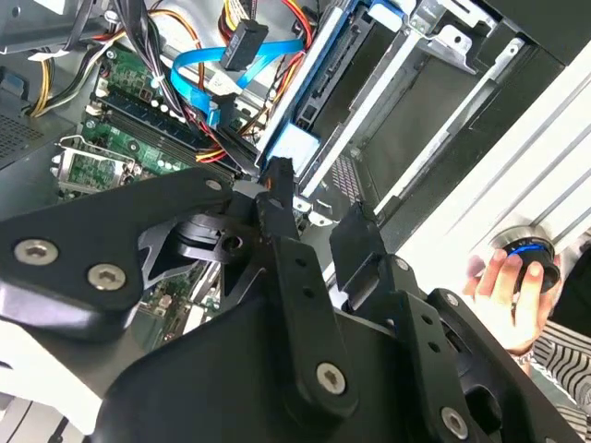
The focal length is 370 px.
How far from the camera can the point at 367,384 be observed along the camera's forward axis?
0.073 meters

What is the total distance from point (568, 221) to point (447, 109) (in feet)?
0.945

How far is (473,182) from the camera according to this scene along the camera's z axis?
0.392 metres

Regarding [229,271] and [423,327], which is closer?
[423,327]

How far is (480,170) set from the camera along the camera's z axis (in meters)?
0.385

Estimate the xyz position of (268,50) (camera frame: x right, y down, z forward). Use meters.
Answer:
(-0.016, -0.107, 0.231)

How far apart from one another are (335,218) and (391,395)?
0.557 feet

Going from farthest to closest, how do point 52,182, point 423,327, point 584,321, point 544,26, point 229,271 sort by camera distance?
point 584,321
point 52,182
point 544,26
point 229,271
point 423,327

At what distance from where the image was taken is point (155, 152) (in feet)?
1.191

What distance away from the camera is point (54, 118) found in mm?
350

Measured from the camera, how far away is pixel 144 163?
370 millimetres

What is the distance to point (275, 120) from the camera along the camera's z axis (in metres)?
0.213

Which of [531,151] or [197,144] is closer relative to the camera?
[197,144]

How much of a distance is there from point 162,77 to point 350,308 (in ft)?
0.728

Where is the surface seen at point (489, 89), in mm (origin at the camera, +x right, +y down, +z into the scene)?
(97, -65, 179)

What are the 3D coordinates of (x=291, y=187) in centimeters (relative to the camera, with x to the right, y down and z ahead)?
(-0.1, -1.2, 13.4)

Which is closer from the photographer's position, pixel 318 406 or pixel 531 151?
pixel 318 406

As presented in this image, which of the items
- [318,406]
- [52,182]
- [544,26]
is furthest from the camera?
[52,182]

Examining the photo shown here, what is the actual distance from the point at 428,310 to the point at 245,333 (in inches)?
2.06

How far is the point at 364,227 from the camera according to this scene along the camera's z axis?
0.140 meters

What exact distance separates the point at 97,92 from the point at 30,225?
0.976 ft

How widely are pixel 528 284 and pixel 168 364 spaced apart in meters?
0.421

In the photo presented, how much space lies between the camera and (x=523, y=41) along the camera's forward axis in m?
0.169
